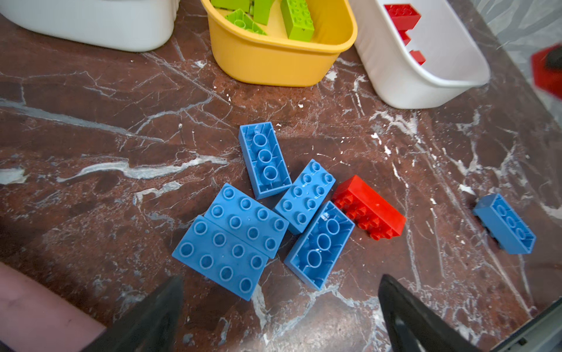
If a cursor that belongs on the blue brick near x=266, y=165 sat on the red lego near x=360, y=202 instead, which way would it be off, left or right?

right

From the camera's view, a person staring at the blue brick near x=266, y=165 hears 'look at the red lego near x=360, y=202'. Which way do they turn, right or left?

right

